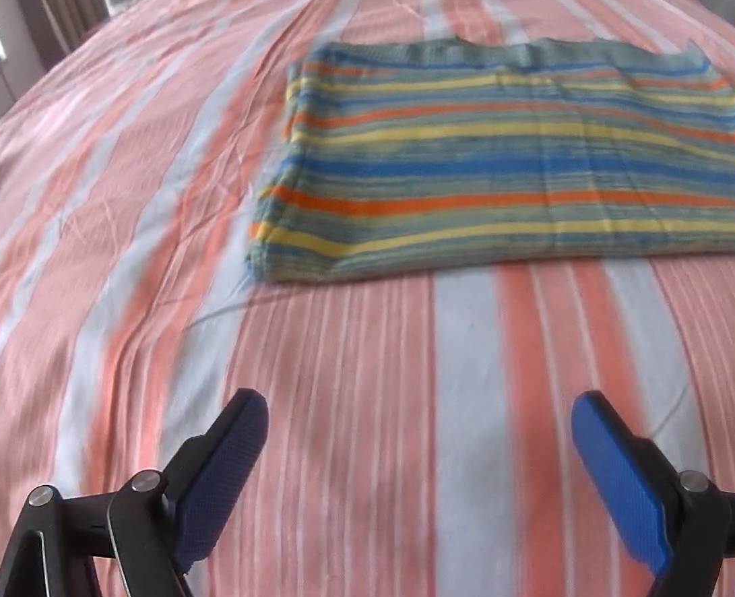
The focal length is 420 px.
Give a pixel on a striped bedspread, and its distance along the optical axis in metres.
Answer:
[354, 408], 0.156 metres

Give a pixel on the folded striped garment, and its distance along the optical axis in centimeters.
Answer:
[523,159], 22.0 centimeters

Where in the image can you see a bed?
(354,374)

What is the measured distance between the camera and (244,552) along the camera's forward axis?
5.20 inches

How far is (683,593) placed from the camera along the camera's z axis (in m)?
0.04

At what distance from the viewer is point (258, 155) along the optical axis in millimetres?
259

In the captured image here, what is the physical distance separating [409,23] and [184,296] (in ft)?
1.20

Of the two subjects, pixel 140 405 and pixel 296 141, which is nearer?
pixel 140 405

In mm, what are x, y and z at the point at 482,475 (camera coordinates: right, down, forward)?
(39, 63, 134)

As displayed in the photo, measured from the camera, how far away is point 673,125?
22.9 centimetres

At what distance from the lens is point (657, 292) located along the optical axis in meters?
0.16

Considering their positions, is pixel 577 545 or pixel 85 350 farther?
pixel 85 350

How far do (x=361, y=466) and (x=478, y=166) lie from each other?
0.17m

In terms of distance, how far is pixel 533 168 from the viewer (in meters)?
0.21

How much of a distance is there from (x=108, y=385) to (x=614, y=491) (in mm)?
214

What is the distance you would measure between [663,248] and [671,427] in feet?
0.31

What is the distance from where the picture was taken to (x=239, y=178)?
25.0 cm

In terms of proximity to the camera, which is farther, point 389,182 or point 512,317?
point 389,182

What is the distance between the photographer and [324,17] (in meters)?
0.42

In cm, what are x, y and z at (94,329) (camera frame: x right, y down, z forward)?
(-15.6, 1.9, 19.9)
